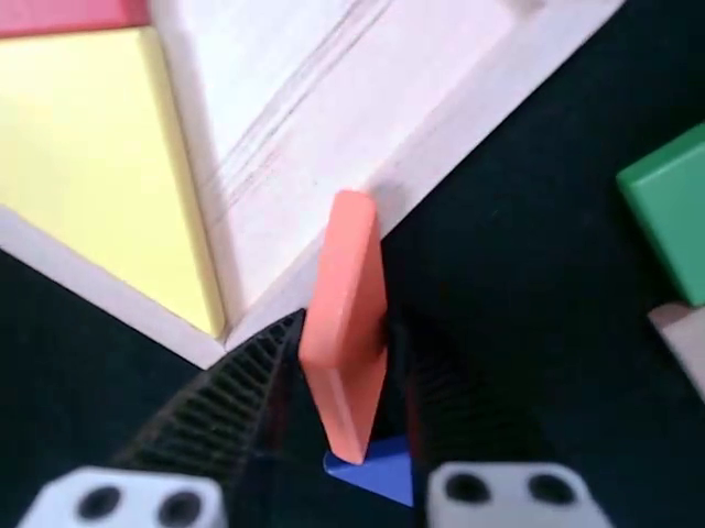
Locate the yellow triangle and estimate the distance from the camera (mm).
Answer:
[100, 144], 102 mm

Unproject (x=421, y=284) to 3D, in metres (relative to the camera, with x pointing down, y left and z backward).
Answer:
(0.007, -0.018, -0.121)

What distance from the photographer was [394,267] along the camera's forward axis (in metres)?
0.119

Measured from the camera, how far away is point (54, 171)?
104mm

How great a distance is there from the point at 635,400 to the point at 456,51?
0.343 feet

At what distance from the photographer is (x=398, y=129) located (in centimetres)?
10.5

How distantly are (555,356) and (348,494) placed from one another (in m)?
0.075

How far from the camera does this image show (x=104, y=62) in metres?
0.095

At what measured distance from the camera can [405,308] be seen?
12.3 centimetres

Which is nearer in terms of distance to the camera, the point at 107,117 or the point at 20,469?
the point at 107,117

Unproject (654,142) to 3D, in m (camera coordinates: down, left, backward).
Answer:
(-0.024, -0.065, -0.105)

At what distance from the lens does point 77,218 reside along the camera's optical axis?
109 millimetres

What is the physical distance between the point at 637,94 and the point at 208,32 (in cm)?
8.6

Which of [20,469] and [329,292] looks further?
[20,469]

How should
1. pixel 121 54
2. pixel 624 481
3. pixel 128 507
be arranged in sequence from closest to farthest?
pixel 128 507 → pixel 121 54 → pixel 624 481

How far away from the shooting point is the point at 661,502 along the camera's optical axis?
154 mm

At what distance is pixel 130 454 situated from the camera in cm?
8.2

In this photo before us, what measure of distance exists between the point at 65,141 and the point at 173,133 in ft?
0.070

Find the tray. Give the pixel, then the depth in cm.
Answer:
(320, 100), 10.3 cm
